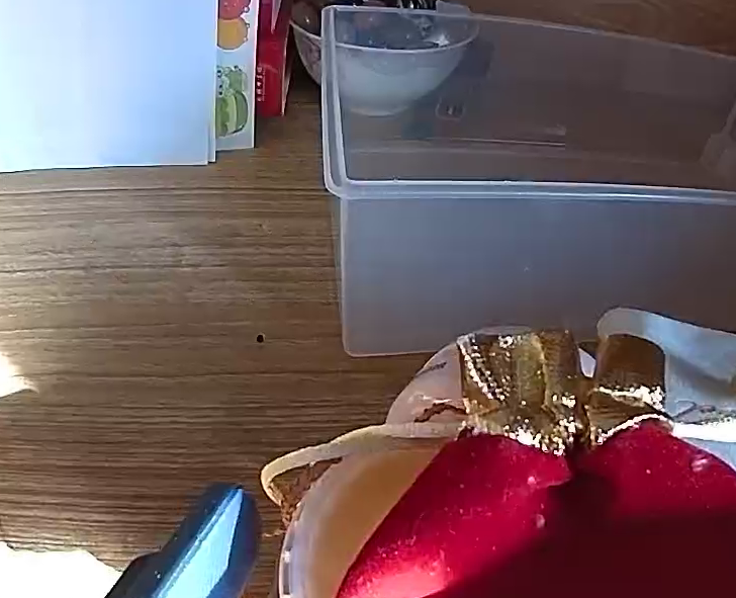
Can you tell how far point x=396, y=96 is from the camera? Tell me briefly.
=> I'd estimate 312 millimetres.
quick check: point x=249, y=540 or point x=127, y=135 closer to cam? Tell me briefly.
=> point x=249, y=540
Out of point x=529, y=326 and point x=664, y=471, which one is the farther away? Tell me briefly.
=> Point x=529, y=326, by depth.
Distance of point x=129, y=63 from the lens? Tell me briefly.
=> Looks like 263 millimetres.
